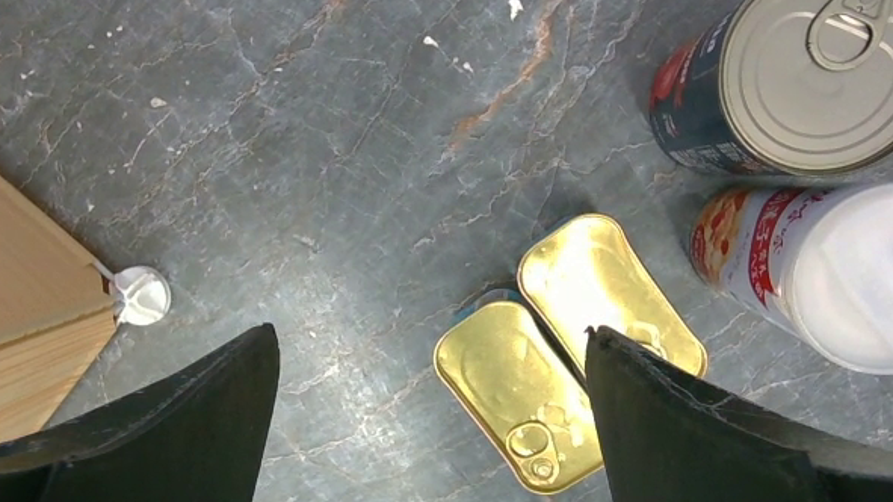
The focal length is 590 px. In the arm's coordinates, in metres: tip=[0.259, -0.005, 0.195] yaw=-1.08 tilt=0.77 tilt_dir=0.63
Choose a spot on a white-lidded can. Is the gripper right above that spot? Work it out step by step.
White-lidded can: at (821, 259)
Spot straight below the gripper: (475, 266)
Gap right in the picture ~ 0.124 m
Gap up in the picture ~ 0.018 m
Picture right, in the arm's axes = (cos(yaw), sin(yaw)) = (cos(-1.08), sin(-1.08)) = (0.471, -0.882)
Picture up, in the arm's axes = (-sin(yaw), cos(yaw)) = (0.882, 0.471)
Move = gap right * picture right + gap up * picture up = 0.124 * (0.471, -0.882) + 0.018 * (0.882, 0.471) = (0.074, -0.101) m
New position = tip + move = (0.259, -0.005) + (0.074, -0.101) = (0.333, -0.106) m
Length of the move = sqrt(0.074**2 + (-0.101)**2) = 0.125 m
Lined up (within 0.02 m)? 0.125 >= 0.02, so no
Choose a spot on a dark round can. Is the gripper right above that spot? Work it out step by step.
Dark round can: at (801, 85)
Spot straight below the gripper: (475, 266)
Gap right in the picture ~ 0.120 m
Gap up in the picture ~ 0.078 m
Picture right, in the arm's axes = (cos(yaw), sin(yaw)) = (cos(-1.08), sin(-1.08)) = (0.471, -0.882)
Picture up, in the arm's axes = (-sin(yaw), cos(yaw)) = (0.882, 0.471)
Move = gap right * picture right + gap up * picture up = 0.120 * (0.471, -0.882) + 0.078 * (0.882, 0.471) = (0.125, -0.069) m
New position = tip + move = (0.259, -0.005) + (0.125, -0.069) = (0.384, -0.074) m
Length of the move = sqrt(0.125**2 + (-0.069)**2) = 0.143 m
Lined up (within 0.02 m)? 0.143 >= 0.02, so no
